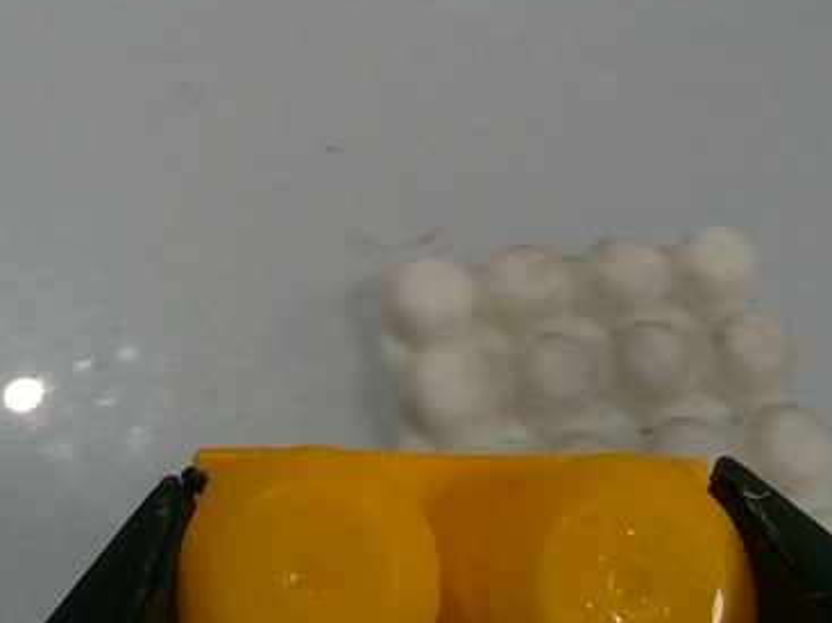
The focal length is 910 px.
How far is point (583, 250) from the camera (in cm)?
32.2
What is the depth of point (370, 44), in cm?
37.4
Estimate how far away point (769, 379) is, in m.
0.270
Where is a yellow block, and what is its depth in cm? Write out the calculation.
Pixel: (368, 590)
Opposite edges: (179, 585), (753, 599)
Apparent size = sqrt((753 - 179)**2 + (599 - 585)**2) = 574 px
Physical size ~ 5.3 cm
Depth = focal length * physical size / apparent size = 910 * 5.3 / 574 = 8.4 cm
